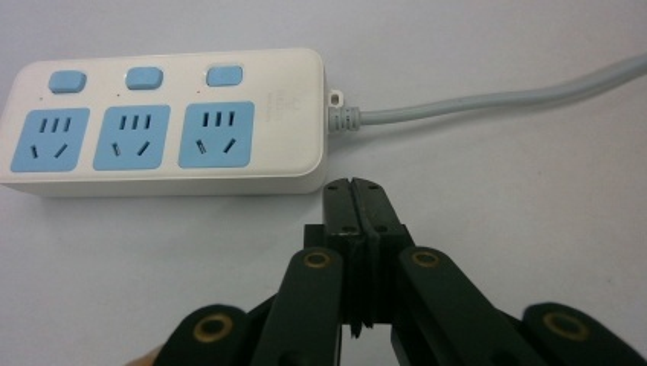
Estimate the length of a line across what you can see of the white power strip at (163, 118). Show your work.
Physical span ~ 7.4 cm
Edge pixels: (162, 55), (165, 193)
Apparent span = sqrt((165 - 162)**2 + (193 - 55)**2) = 138 px
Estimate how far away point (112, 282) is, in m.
0.17
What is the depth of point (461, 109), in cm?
18.0
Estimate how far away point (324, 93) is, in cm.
16.1
